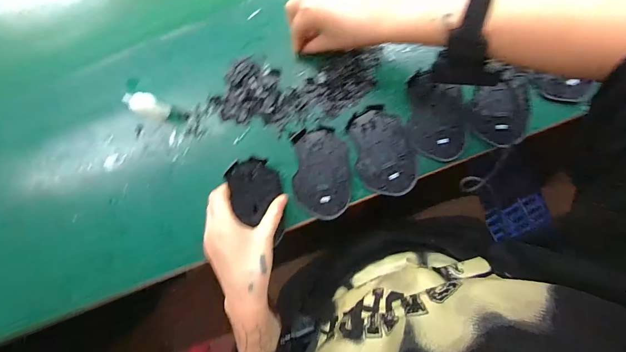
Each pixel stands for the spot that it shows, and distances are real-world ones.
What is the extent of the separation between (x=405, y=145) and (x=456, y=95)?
3.58 inches

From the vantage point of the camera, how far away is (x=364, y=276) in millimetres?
442

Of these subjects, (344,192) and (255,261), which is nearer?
(255,261)

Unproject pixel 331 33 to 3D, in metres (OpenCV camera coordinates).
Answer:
(0.020, -0.151, 0.327)

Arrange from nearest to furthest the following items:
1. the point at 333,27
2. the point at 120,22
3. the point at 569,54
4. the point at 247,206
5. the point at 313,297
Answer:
1. the point at 569,54
2. the point at 333,27
3. the point at 247,206
4. the point at 120,22
5. the point at 313,297

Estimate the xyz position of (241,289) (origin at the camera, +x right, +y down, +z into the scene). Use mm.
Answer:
(-78, 123, 342)

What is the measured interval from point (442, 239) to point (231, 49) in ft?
1.40

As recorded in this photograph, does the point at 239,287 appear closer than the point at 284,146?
Yes

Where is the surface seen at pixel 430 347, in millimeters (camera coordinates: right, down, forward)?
(100, 145, 264)

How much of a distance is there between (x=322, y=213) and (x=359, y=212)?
0.531 ft

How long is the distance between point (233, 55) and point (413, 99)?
0.24 meters

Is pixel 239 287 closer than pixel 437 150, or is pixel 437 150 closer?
pixel 239 287

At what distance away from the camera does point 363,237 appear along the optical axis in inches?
21.15

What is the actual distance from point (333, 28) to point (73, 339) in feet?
3.53

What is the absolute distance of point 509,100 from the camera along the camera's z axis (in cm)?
38.4

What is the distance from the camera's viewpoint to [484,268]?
1.293 ft

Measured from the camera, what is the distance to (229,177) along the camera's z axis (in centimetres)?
36.9

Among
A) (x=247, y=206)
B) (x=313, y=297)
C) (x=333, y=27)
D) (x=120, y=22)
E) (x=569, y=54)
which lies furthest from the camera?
(x=313, y=297)

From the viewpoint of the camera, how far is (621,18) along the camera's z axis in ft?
0.73

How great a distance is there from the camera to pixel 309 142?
40.4cm

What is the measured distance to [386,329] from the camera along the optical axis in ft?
1.04

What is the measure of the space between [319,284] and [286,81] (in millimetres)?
331

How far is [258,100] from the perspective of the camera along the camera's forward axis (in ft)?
1.32
